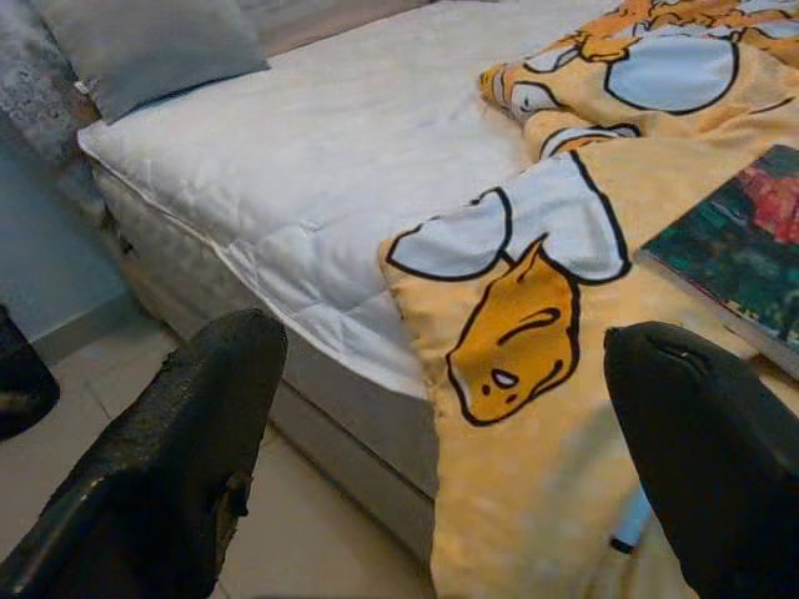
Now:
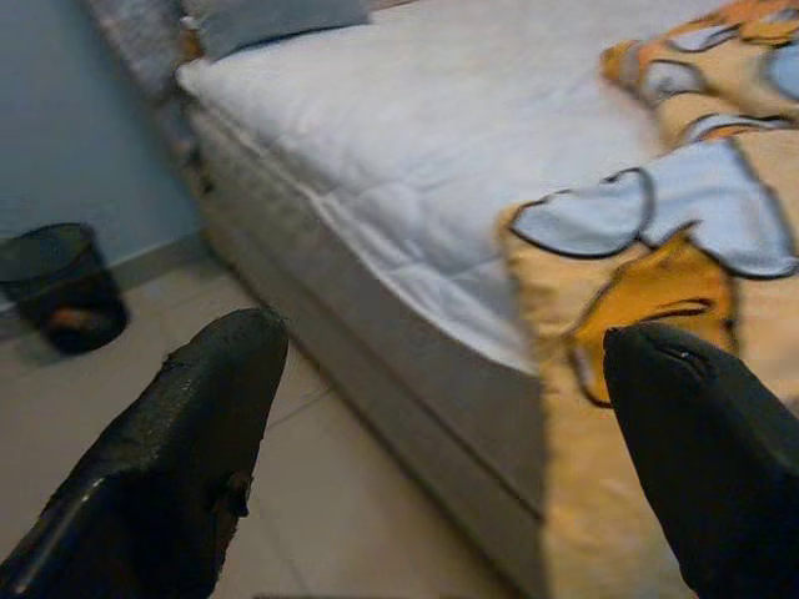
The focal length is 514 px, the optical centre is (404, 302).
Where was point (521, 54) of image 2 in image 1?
[409, 85]
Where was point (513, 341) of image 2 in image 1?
[406, 369]
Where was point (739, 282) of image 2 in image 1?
[582, 288]
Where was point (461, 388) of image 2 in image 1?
[377, 420]
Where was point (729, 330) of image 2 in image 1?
[571, 336]
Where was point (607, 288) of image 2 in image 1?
[478, 308]
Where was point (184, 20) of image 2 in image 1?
[76, 85]
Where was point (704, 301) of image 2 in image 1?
[552, 311]
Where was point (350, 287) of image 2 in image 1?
hidden
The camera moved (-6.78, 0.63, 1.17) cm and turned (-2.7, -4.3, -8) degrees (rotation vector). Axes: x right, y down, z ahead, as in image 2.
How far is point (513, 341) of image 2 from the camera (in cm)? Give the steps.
In image 1: (406, 369)
Lens distortion: small
Corrected for the turn = (406, 369) rotated by (2.7, 4.3, 8) degrees = (437, 347)
Parallax in x = 437 - 513 = -76 px
Pixels from centre = 437 - 404 = 33 px
Depth = (focal length × move right - pixels from centre × move ahead) / parallax = (514 × (-6.78) - 33 × 1.17) / (-76) = (-3484.92 - 38.61) / (-76) = -3523.53 / (-76) = 46.4 cm
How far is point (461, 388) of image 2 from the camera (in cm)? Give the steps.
In image 1: (377, 420)
Lens distortion: small
Corrected for the turn = (377, 420) rotated by (2.7, 4.3, 8) degrees = (401, 392)
Parallax in x = 401 - 461 = -60 px
Pixels from centre = 401 - 404 = -3 px
Depth = (focal length × move right - pixels from centre × move ahead) / parallax = (514 × (-6.78) - (-3) × 1.17) / (-60) = (-3484.92 - (-3.51)) / (-60) = -3481.41 / (-60) = 58.0 cm
